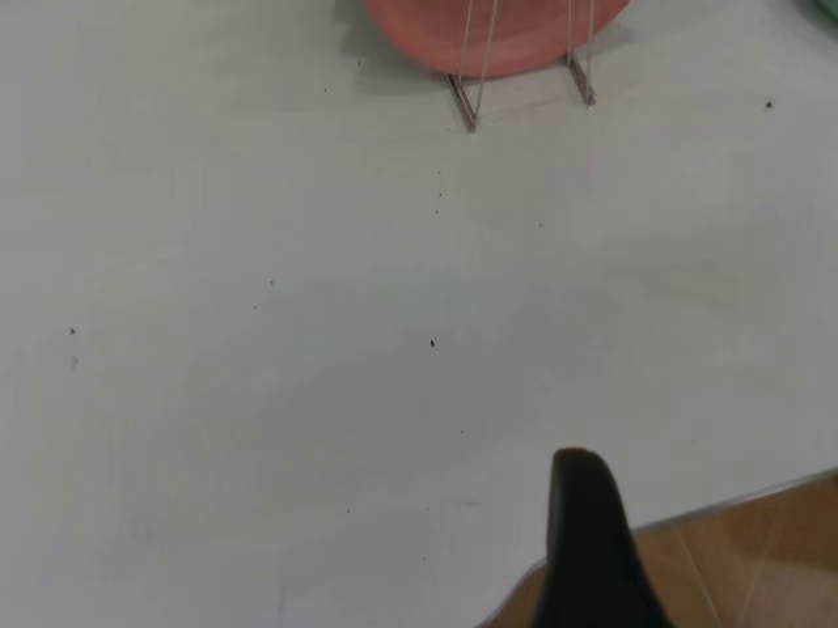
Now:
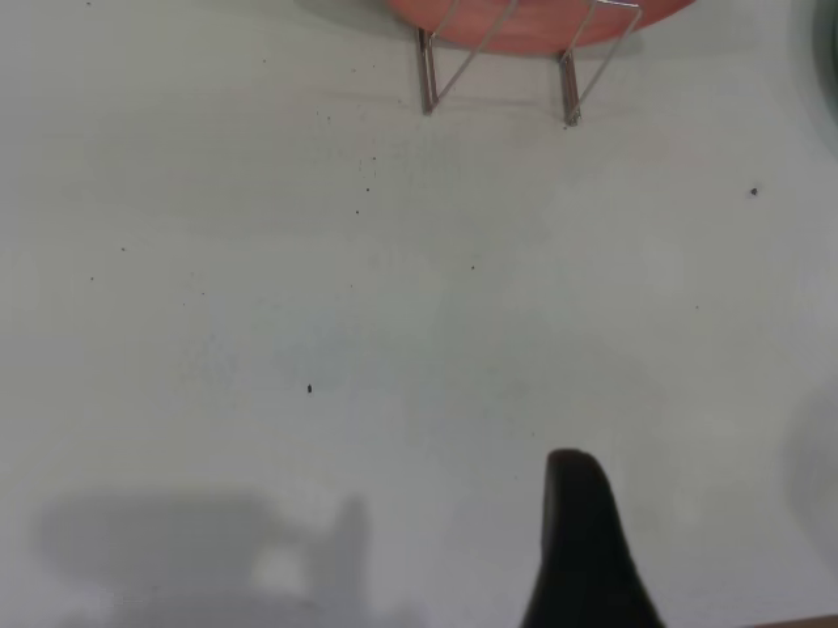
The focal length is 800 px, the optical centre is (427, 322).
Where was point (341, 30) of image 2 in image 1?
[392, 98]
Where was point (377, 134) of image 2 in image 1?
[439, 156]
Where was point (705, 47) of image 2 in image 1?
[684, 21]
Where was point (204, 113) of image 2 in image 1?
[309, 179]
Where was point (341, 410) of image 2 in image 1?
[467, 349]
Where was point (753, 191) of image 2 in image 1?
[768, 105]
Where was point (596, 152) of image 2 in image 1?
[618, 117]
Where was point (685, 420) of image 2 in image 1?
[768, 288]
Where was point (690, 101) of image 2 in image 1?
[685, 60]
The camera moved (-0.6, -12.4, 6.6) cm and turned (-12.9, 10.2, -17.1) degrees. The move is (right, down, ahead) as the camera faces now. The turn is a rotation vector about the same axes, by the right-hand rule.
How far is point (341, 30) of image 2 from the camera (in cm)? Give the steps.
Same point in image 1: (392, 98)
Lens distortion: small
With the camera's turn undone = (392, 98) rotated by (12.9, -10.2, 17.1) degrees = (343, -140)
Shift in y = -140 − 30 = -170 px
Pixels from centre = -140 − 322 = -462 px
Depth = (focal length × move down − pixels from centre × move ahead) / shift = (800 × (-12.4) − (-462) × 6.6) / (-170) = (-9920 − (-3049.2)) / (-170) = -6870.8 / (-170) = 40.4 cm
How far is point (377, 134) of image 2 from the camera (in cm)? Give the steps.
Same point in image 1: (439, 156)
Lens distortion: small
With the camera's turn undone = (439, 156) rotated by (12.9, -10.2, 17.1) degrees = (374, -54)
Shift in y = -54 − 134 = -188 px
Pixels from centre = -54 − 322 = -376 px
Depth = (focal length × move down − pixels from centre × move ahead) / shift = (800 × (-12.4) − (-376) × 6.6) / (-188) = (-9920 − (-2481.6)) / (-188) = -7438.4 / (-188) = 39.6 cm
